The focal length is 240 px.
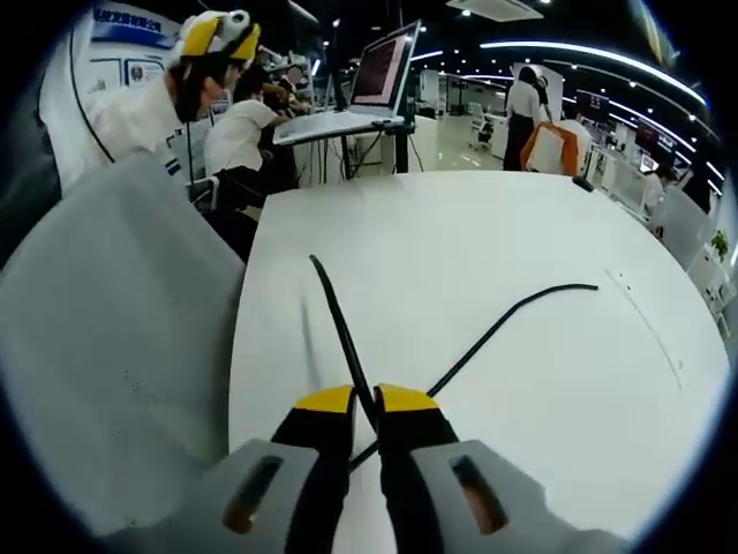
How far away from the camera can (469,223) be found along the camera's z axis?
37.9 cm

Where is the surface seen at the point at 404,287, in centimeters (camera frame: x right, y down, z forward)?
(4.0, 1.3, 27.8)

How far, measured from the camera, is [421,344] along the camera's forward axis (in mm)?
220

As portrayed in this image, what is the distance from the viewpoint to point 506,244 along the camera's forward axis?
1.090ft

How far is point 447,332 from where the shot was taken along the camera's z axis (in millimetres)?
227

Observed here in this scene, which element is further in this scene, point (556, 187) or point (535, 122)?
point (535, 122)

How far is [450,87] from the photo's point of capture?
382.0 centimetres

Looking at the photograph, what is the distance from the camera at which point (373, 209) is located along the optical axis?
1.395 ft

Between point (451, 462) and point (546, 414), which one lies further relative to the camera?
point (546, 414)

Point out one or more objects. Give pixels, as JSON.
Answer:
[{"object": "cable", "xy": [333, 312]}]

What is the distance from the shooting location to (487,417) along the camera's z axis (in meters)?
0.159

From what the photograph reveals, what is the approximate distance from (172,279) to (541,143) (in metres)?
2.774

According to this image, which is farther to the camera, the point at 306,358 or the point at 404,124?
the point at 404,124

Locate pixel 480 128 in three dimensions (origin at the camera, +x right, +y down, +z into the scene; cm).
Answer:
(194.2, -259.2, 334.9)

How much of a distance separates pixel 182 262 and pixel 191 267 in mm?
15

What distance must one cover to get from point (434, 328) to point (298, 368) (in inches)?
5.42

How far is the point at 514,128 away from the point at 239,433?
124.19 inches

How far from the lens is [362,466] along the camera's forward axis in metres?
0.140
